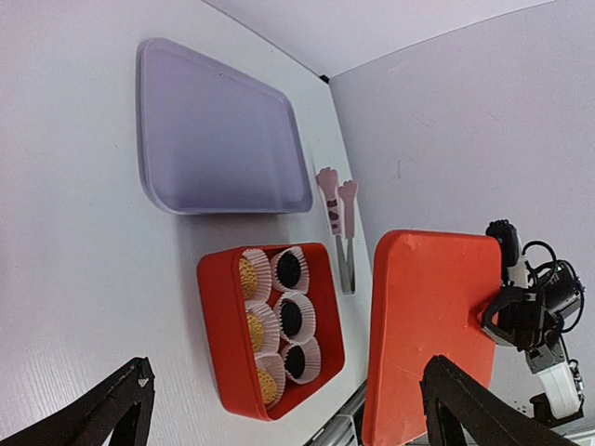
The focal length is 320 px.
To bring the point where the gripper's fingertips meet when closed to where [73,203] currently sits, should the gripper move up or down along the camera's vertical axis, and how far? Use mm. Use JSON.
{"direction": "up", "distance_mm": 64}

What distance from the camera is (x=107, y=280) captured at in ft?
0.770

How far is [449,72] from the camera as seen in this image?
2.116ft

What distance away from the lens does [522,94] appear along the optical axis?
1.802ft

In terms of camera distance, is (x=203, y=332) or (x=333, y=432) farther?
(x=333, y=432)

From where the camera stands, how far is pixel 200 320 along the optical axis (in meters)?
0.306

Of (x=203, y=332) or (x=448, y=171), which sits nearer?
(x=203, y=332)

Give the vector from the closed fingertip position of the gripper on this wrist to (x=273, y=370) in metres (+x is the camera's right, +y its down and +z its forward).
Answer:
(-0.018, 0.134, 0.264)

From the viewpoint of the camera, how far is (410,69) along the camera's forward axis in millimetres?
698

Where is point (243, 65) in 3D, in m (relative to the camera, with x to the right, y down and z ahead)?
(-0.075, -0.250, 0.475)

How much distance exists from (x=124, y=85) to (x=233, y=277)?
230 mm

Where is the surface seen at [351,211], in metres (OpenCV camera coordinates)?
(0.126, -0.013, 0.626)

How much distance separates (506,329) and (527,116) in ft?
1.754

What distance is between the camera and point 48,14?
0.208 m

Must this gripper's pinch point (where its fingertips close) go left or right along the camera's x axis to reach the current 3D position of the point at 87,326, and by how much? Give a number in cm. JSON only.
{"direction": "left", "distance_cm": 16.1}

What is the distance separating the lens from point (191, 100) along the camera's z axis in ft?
1.180

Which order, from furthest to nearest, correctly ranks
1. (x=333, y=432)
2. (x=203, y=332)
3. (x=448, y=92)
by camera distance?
1. (x=448, y=92)
2. (x=333, y=432)
3. (x=203, y=332)

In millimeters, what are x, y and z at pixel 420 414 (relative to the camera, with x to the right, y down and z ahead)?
(112, 168, 218)

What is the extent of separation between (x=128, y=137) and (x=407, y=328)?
30.3 cm

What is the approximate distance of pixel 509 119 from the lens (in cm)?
57.3

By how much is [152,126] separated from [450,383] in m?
0.332

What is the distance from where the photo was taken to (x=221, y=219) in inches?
14.40

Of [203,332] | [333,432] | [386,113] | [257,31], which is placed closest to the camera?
[203,332]

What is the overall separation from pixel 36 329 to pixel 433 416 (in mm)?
252

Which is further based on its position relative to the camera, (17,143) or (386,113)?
(386,113)

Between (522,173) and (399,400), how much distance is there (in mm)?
609

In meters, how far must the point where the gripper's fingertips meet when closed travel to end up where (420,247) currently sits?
0.172
